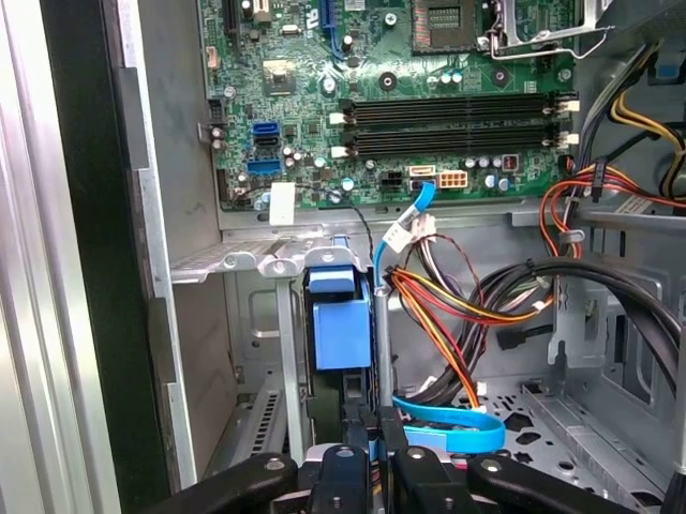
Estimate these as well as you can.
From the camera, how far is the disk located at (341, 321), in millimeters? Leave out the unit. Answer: 163
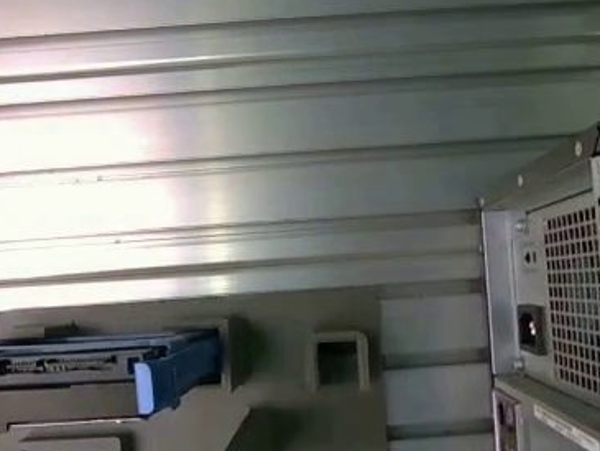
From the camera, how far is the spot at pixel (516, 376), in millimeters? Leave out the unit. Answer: 339
